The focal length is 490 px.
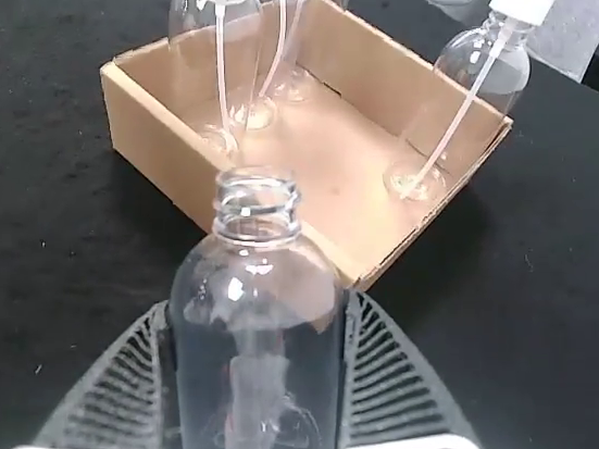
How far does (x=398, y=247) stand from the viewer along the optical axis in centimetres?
20.2

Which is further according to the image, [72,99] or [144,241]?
[72,99]

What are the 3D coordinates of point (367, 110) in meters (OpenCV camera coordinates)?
(0.043, -0.071, 0.309)

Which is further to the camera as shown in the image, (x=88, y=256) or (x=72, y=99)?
(x=72, y=99)

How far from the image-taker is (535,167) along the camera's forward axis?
314 millimetres

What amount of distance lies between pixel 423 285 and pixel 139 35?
0.224 m

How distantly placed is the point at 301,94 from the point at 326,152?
4.7cm

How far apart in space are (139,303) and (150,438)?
0.439ft

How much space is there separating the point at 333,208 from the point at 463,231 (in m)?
0.073

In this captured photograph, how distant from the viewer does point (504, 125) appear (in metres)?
0.255

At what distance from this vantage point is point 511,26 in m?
0.208

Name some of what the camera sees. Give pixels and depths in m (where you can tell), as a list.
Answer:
- clear uncapped bottle (258,340)
- box (160,122): 0.205 m

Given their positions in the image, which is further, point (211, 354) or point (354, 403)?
point (211, 354)

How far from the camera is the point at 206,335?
11.0 cm

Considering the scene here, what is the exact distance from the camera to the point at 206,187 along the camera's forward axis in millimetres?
213

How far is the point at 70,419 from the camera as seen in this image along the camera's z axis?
0.082 meters

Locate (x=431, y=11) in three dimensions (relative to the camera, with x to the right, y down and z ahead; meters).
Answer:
(0.103, -0.168, 0.394)

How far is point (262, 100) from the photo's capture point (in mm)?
297
